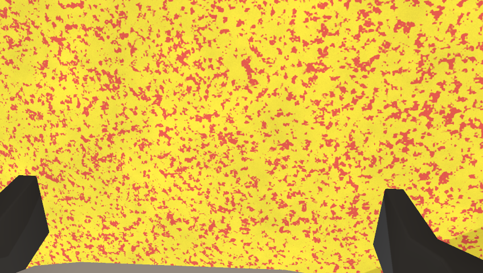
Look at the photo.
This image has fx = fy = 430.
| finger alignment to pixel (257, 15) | 1.6 centimetres right and 1.8 centimetres up. |
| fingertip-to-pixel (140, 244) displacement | 9.0 centimetres left, 19.3 centimetres down and 20.0 centimetres forward. |
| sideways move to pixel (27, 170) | 19.6 centimetres left. |
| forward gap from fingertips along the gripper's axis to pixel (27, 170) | 22.8 centimetres. |
